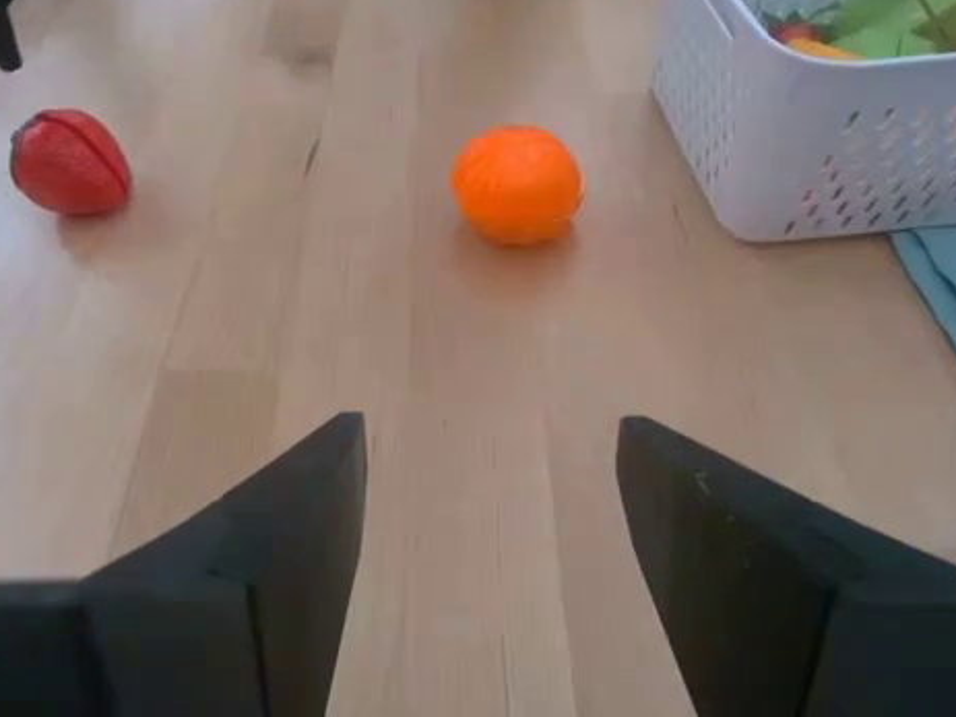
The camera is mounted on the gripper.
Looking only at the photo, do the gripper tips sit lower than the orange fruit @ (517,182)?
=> yes
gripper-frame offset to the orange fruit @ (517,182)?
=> 2.0 centimetres right; 2.1 centimetres up; 16.7 centimetres forward
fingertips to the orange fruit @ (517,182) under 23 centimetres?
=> yes
